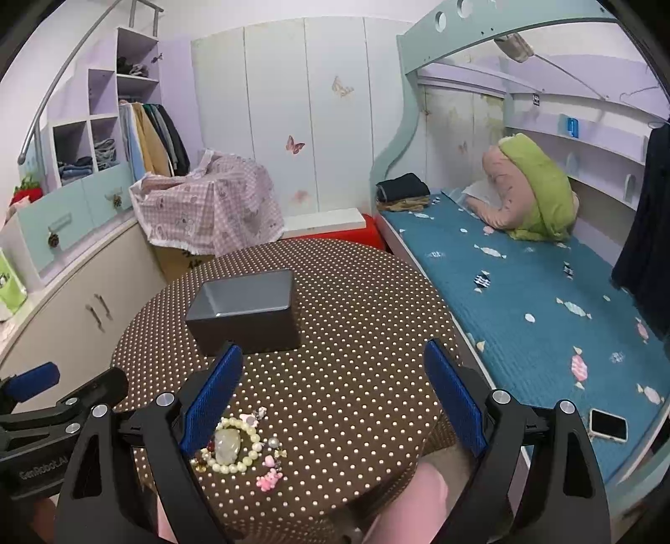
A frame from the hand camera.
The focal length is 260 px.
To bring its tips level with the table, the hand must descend 0.15 m.
